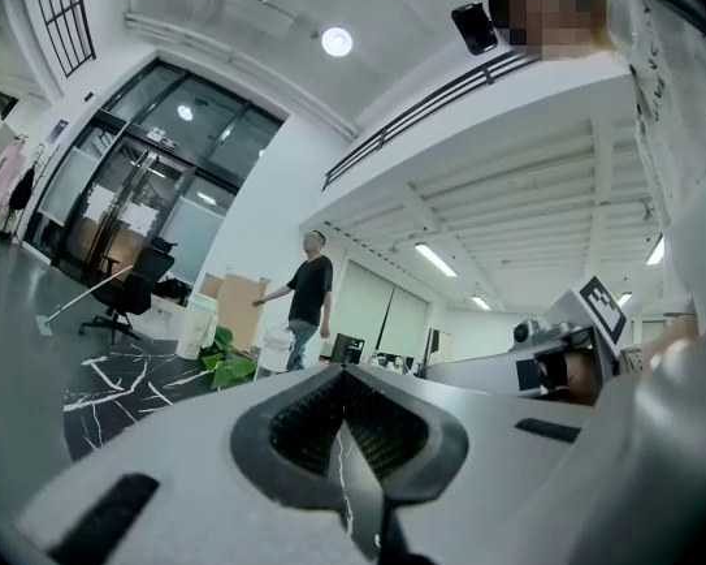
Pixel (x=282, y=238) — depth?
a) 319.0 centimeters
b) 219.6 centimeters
a)
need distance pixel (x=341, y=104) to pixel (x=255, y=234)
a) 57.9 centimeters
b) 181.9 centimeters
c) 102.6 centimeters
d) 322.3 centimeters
d)
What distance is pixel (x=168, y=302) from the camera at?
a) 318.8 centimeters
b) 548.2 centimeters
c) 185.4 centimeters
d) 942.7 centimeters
c)
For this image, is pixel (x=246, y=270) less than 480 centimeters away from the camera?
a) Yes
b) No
a)
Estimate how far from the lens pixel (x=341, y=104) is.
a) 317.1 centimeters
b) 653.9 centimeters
a)
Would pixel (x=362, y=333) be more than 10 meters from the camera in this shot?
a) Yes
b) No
b)
